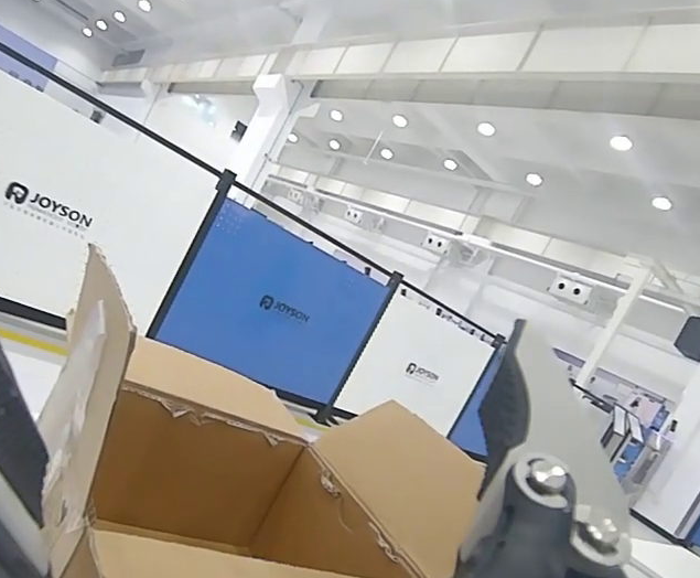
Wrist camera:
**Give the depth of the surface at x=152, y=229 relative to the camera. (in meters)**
Roughly 2.568m.

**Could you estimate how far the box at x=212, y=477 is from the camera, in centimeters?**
I'd estimate 57.1cm.

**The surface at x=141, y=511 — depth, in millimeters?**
Somewhere near 536mm.

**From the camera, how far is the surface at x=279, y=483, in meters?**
0.621m or so.

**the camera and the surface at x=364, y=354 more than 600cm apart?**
no

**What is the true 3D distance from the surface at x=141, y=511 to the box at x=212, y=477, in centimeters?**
roughly 8.5cm

